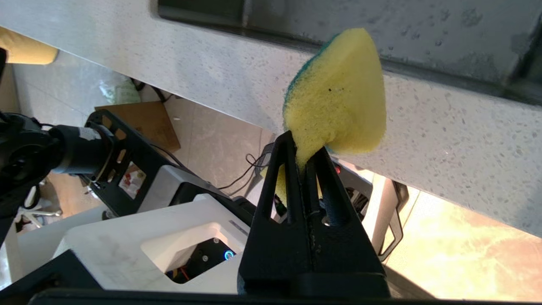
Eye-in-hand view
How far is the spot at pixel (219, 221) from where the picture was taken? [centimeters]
40.5cm.
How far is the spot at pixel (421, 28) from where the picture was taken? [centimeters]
40.8cm.
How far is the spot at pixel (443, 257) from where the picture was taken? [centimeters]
107.1cm.
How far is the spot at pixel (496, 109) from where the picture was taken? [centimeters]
22.6cm.
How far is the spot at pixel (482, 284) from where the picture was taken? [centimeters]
101.9cm.
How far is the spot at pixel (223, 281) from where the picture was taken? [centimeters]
28.2cm.
